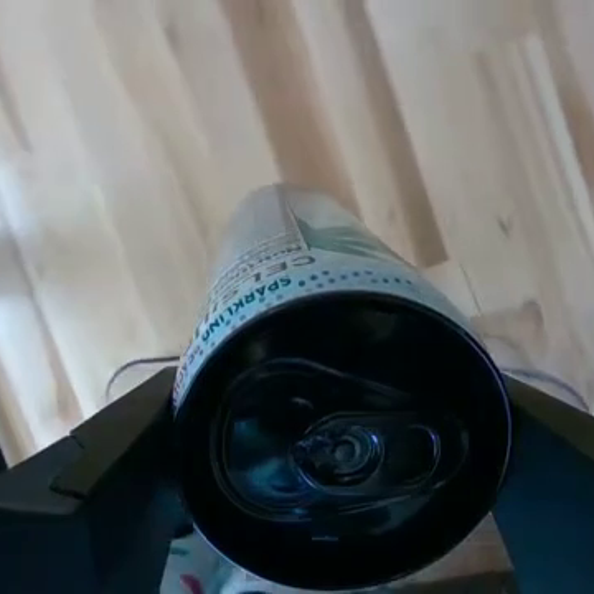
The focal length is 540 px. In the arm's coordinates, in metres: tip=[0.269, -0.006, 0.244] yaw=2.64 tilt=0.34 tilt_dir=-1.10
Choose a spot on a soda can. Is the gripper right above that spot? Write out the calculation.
Soda can: pixel (335, 414)
Where the gripper would land: (338, 394)
Gap right in the picture ≈ 0.005 m
Gap up in the picture ≈ 0.006 m (measured parallel to the ground, though from here the point appears below the landing spot)
Picture right, in the arm's axes = (cos(yaw), sin(yaw)) = (cos(2.64), sin(2.64)) = (-0.877, 0.481)
Picture up, in the arm's axes = (-sin(yaw), cos(yaw)) = (-0.481, -0.877)
Move = gap right · picture right + gap up · picture up = 0.005 · (-0.877, 0.481) + 0.006 · (-0.481, -0.877) = (-0.007, -0.003) m
New position = tip + move = (0.269, -0.006) + (-0.007, -0.003) = (0.262, -0.009) m
Distance to move = √((-0.007)² + (-0.003)²) = 0.008 m
Lined up (within 0.02 m)? 0.008 < 0.02, so yes
